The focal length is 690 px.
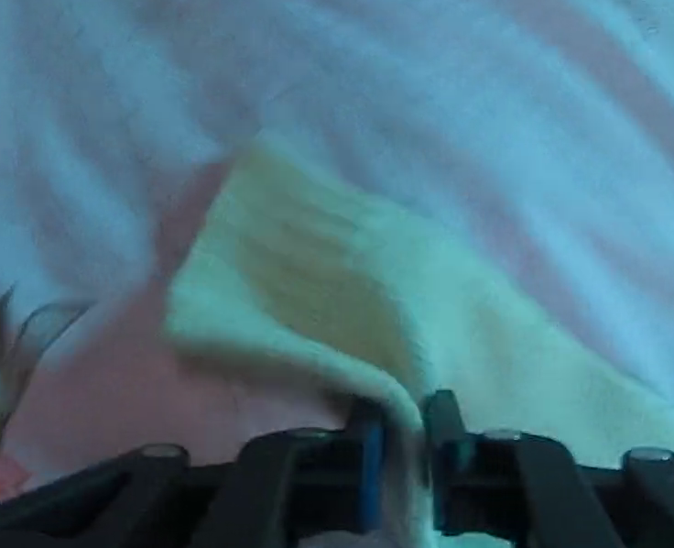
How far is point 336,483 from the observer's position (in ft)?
0.327

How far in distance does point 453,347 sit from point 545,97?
4.17 inches

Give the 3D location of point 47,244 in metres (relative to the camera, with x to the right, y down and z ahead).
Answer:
(-0.066, -0.006, 0.144)

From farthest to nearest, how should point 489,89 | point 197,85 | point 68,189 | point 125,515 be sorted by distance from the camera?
point 489,89 > point 197,85 > point 68,189 > point 125,515

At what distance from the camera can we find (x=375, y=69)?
7.86 inches

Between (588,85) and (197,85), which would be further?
(588,85)

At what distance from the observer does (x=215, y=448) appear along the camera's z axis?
0.135m

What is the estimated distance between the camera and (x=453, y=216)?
18.6 centimetres

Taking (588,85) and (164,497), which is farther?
(588,85)

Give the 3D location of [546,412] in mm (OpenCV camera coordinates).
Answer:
(54, 37, 170)

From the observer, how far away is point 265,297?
0.495 feet

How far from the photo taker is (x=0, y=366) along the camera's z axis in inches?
5.16

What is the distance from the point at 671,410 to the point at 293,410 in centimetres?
11.8

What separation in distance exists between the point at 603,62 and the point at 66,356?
0.217 m

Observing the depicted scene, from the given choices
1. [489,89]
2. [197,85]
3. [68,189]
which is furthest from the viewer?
[489,89]

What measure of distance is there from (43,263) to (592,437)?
0.473 feet

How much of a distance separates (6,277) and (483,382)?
11.6 cm

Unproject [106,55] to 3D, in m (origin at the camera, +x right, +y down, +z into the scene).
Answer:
(-0.063, -0.057, 0.169)

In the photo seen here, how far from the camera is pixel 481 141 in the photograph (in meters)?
0.202

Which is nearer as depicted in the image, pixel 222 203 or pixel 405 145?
pixel 222 203

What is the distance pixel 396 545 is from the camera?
0.134m

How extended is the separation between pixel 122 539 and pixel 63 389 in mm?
71

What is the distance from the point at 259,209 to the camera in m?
0.164
